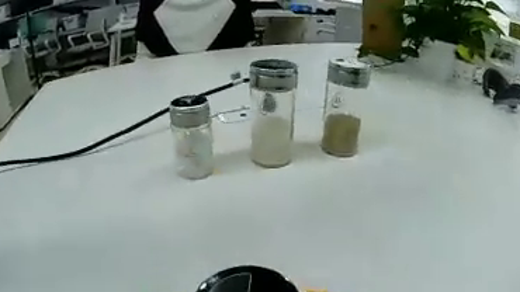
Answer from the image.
> Which of the two gets the larger horizontal pixel coordinate, the potted plant or the metal cap at (270, 73)?
the potted plant
> Suppose a cable pulls the potted plant and the metal cap at (270, 73) toward the lens at the same speed. Does the metal cap at (270, 73) arrive first?
yes
> Suppose a straight sweep across the picture passes the small seasoning bottle at (191, 122) and then the potted plant. Does it end on the left or right side?
right
> Scanning the photo from right to left, which object comes up first: the small seasoning bottle at (191, 122) or the metal cap at (270, 73)?
the metal cap
> Reading the image from its top edge downward, does the small seasoning bottle at (191, 122) come after the metal cap at (270, 73)?
yes
> Looking from the bottom of the picture upward, is the potted plant seen earlier than the small seasoning bottle at (191, 122)?
no
